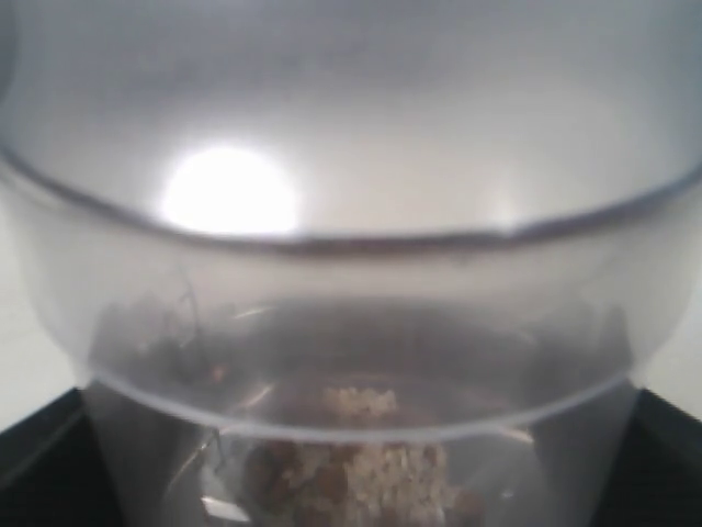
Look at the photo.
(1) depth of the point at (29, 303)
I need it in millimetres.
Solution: 276 millimetres
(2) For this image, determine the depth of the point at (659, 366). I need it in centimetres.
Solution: 27.6 centimetres
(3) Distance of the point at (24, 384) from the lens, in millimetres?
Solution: 232 millimetres
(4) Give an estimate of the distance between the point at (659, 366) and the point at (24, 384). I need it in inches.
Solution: 11.7 inches
